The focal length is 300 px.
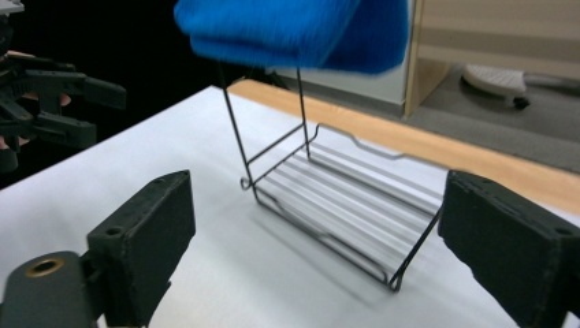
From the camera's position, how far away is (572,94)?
148.1cm

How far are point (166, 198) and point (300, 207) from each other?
305mm

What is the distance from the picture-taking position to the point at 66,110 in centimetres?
121.0

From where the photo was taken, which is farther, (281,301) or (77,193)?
(77,193)

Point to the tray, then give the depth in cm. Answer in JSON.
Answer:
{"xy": [348, 205], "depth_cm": 36.5}

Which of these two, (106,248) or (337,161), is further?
(337,161)

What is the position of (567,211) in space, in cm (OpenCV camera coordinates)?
(31.3, 5.2, 33.2)

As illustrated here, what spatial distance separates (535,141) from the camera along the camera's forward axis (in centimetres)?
126.9

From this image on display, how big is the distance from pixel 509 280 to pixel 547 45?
137.0cm

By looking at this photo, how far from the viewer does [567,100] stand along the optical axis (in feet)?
4.77

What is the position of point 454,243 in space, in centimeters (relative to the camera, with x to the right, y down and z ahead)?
(5.2, 2.5, 9.2)

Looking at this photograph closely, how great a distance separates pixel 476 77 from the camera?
1549 mm

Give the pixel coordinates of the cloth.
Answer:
(294, 32)

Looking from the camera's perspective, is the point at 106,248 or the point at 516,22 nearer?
the point at 106,248

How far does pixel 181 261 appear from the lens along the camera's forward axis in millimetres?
335

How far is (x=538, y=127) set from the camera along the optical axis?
1.33 metres

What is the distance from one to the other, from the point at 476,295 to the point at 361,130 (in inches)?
12.08

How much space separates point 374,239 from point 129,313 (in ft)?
0.96

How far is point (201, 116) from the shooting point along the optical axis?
23.38 inches
